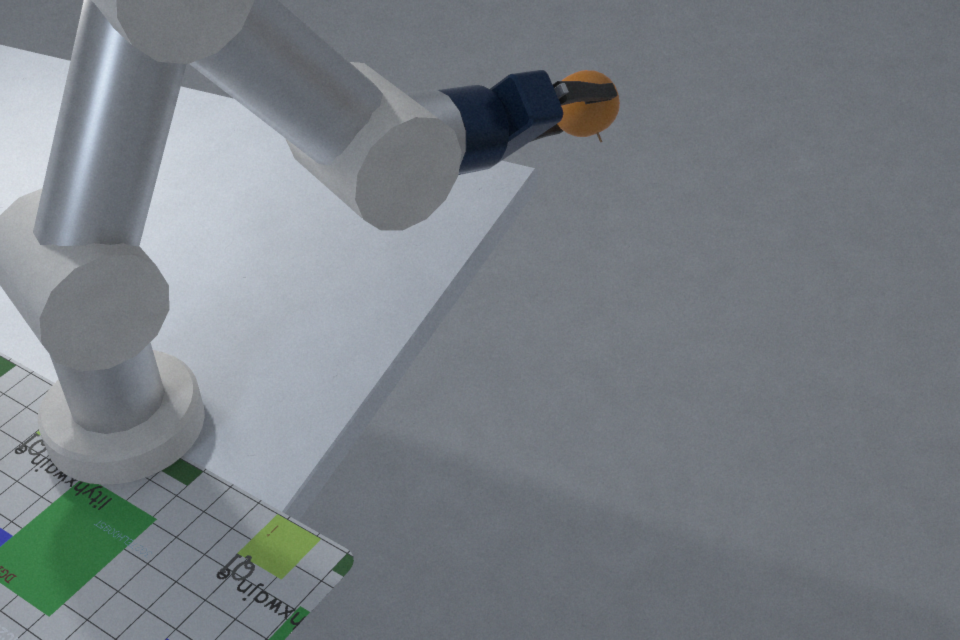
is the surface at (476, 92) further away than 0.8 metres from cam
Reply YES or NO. YES
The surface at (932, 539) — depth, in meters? Somewhere near 2.0 metres.
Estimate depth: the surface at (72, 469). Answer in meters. It's roughly 1.1 metres from the lens.
